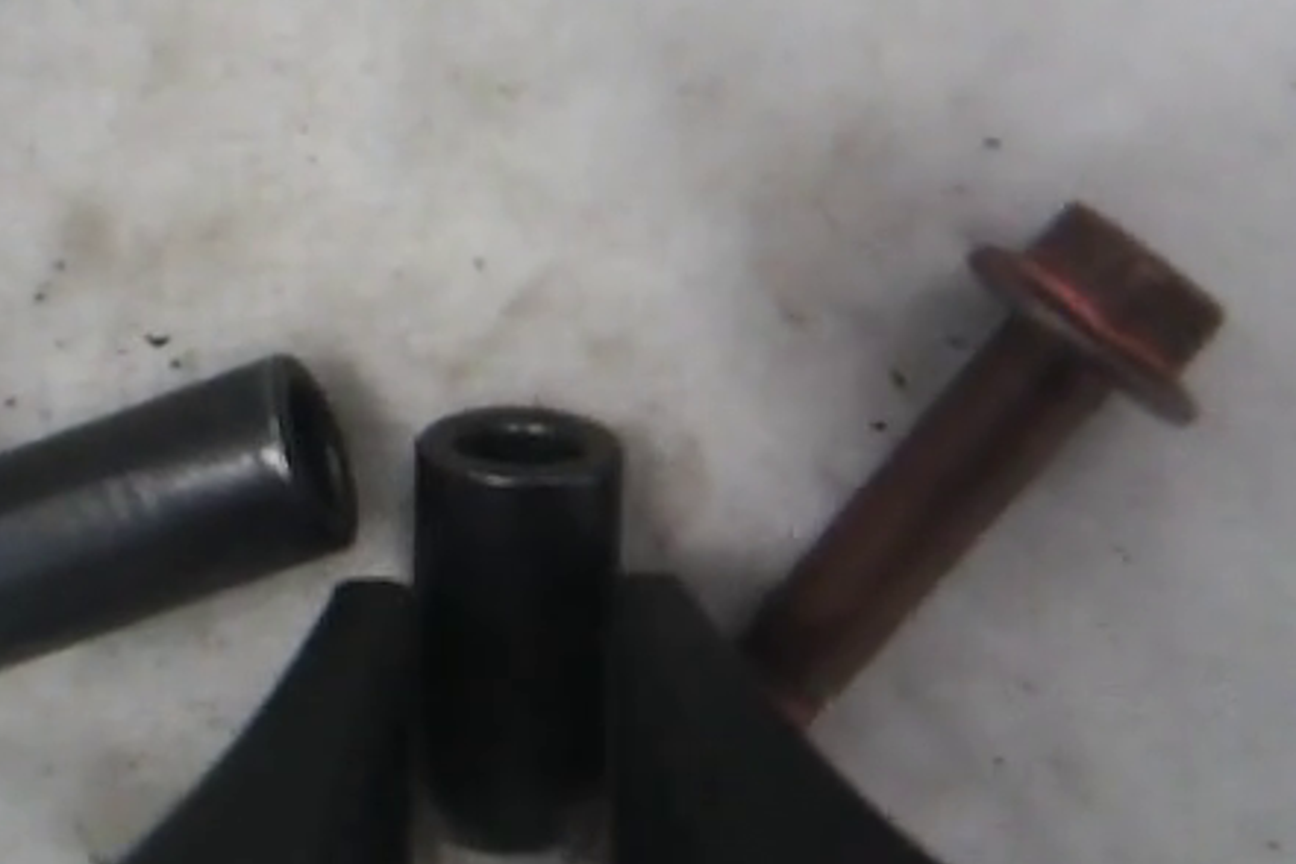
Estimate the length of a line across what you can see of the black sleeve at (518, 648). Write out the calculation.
Real span ≈ 3.7 cm
Opposite edges: (518, 407), (518, 850)
Span in the image = 850 − 407 = 443 px
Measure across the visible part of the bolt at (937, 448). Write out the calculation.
Real span ≈ 3.9 cm
Opposite edges: (796, 561), (1169, 265)
Span in the image = √((1169 − 796)² + (561 − 265)²) = 476 px
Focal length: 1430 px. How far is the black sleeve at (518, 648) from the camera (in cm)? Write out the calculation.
Distance = focal length × real span / span in the image = 1430 × 3.7 / 443 = 11.9 cm
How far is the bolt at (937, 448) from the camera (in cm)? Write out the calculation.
Distance = focal length × real span / span in the image = 1430 × 3.9 / 476 = 11.7 cm
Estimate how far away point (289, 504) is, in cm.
11.7
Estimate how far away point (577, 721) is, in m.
0.12
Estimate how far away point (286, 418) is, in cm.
11.7
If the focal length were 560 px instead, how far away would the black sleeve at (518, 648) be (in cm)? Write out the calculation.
Distance = focal length × real span / span in the image = 560 × 3.7 / 443 = 4.7 cm
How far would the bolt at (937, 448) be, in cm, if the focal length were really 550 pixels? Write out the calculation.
Distance = focal length × real span / span in the image = 550 × 3.9 / 476 = 4.5 cm
